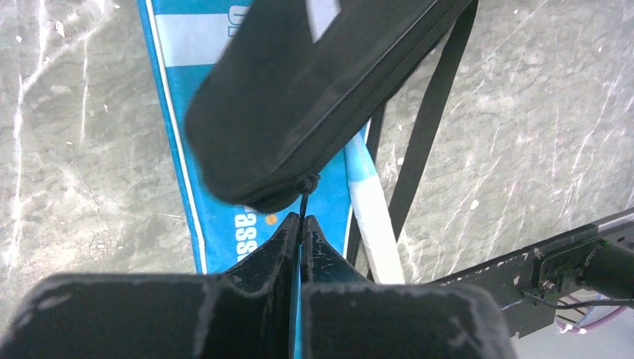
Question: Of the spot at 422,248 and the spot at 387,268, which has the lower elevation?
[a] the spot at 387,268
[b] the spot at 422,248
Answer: b

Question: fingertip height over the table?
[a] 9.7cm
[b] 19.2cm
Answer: a

